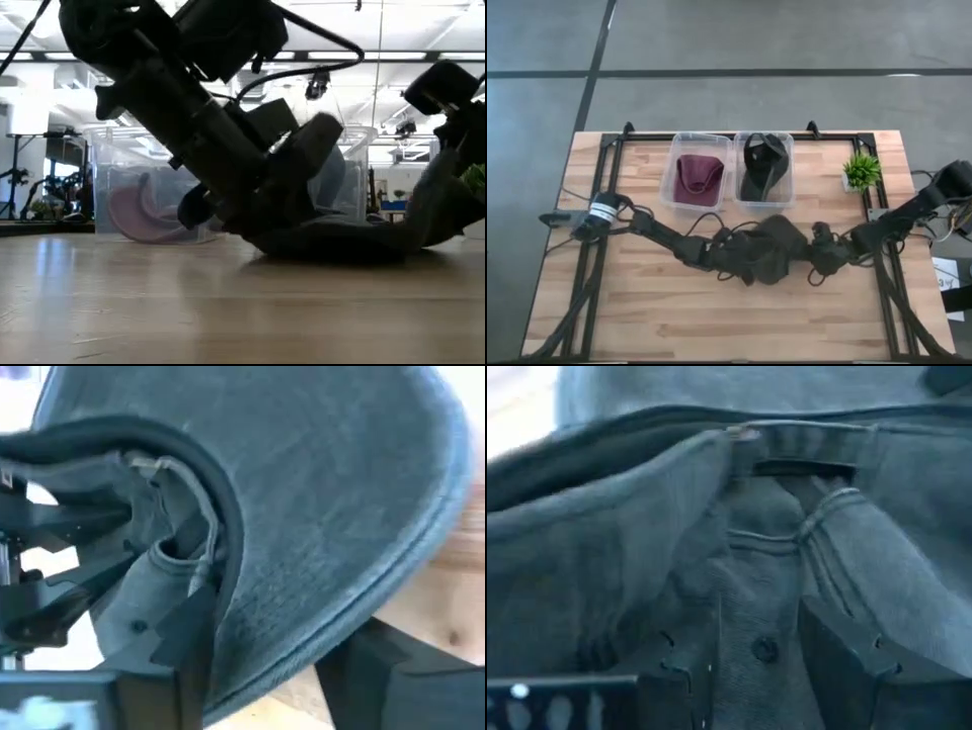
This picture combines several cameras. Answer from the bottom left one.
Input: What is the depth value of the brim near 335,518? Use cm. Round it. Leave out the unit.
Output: 9
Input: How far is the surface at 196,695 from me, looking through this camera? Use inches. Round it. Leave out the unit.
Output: 3
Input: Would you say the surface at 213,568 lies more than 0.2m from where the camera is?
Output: No
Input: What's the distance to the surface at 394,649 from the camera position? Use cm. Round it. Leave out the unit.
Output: 6
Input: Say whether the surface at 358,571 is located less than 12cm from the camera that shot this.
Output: Yes
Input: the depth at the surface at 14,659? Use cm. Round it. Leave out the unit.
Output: 16
